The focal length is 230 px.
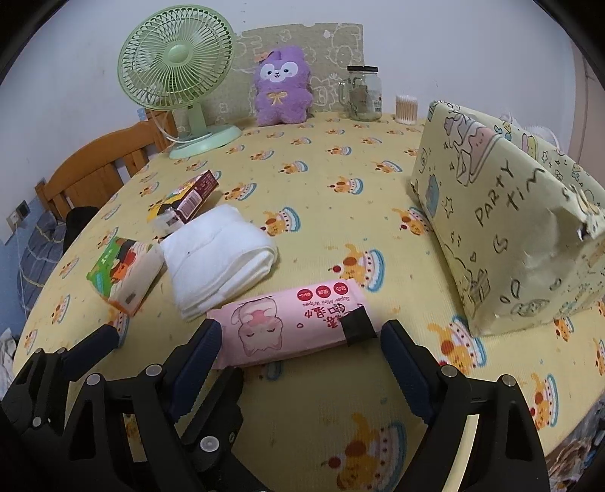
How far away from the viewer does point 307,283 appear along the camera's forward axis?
14.9 cm

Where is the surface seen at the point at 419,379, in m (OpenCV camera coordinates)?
(0.042, 0.043, 0.068)

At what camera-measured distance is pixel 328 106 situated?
21.19 inches

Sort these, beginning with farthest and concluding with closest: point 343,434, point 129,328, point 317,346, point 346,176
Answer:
point 346,176 → point 129,328 → point 317,346 → point 343,434

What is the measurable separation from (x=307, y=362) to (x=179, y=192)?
19.3 centimetres

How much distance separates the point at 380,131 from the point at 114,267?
466 mm

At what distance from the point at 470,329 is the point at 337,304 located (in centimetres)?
8.3

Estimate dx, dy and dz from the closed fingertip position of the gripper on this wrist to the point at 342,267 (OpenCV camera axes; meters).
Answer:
(0.027, -0.032, 0.027)

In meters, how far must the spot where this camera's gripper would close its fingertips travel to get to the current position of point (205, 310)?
0.06

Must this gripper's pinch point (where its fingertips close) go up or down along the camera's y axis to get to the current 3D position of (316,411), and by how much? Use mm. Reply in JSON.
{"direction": "down", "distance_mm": 34}

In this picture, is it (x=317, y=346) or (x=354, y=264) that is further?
(x=354, y=264)

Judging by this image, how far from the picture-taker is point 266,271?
14.5cm

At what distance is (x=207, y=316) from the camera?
129mm

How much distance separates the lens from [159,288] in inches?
6.19

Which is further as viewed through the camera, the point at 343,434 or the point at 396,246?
the point at 396,246

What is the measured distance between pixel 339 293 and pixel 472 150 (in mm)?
113

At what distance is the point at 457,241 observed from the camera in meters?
0.12

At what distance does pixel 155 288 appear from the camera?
15.8 cm

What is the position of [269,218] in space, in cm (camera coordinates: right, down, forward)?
(-2.8, -3.8, 20.5)

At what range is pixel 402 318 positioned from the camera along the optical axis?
123mm

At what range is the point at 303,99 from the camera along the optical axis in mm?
438

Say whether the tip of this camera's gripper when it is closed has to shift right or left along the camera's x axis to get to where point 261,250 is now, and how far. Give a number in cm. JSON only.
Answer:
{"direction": "left", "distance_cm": 2.5}

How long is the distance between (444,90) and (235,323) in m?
0.79

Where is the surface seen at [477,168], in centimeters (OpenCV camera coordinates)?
(9.3, -4.8, 8.9)

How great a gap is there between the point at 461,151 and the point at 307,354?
0.476 ft

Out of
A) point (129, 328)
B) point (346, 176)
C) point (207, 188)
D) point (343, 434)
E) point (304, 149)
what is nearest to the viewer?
point (343, 434)

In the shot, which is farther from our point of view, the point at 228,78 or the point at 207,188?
the point at 228,78
